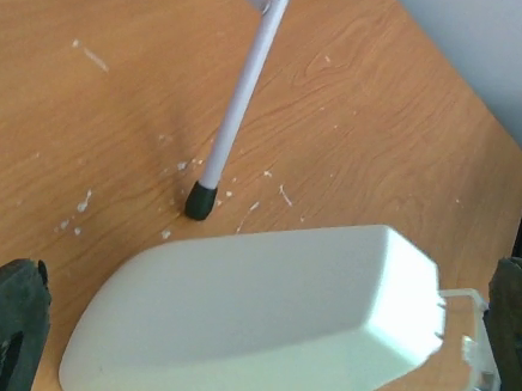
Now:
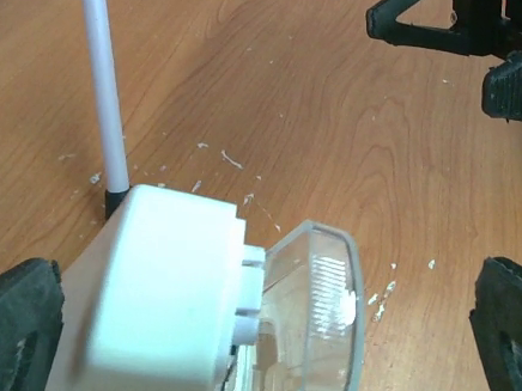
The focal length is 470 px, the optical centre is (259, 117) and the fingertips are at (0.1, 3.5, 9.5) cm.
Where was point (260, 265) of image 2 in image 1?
[444, 307]
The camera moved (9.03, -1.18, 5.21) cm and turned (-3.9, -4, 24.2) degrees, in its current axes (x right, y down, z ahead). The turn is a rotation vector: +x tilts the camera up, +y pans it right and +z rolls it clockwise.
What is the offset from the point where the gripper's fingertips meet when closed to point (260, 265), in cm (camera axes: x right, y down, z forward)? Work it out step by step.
In image 1: (444, 307)
Lens distortion: small
Without the rotation = (444, 307) rotated by (3.9, 4, -24.2) degrees = (535, 178)
Parallax in x = 535 - 260 = 275 px
Pixels from centre = 535 - 259 = 276 px
Depth = (focal length * move right - pixels from centre * move ahead) / parallax = (470 * 9.03 - 276 * 5.21) / 275 = (4244.1 - 1437.96) / 275 = 2806.14 / 275 = 10.2 cm
Right of the camera = (x - centre x) * depth / focal length = (260 - 259) * 10.2 / 470 = 0.0 cm
Down from the camera = (y - centre y) * depth / focal length = (265 - 117) * 10.2 / 470 = 3.2 cm
Offset = (right, down, depth) - fingertips = (0.0, 3.2, 10.2) - (0.1, 3.5, 9.5) = (-0.1, -0.3, 0.7) cm
Would closing now pinch that exact spot? maybe
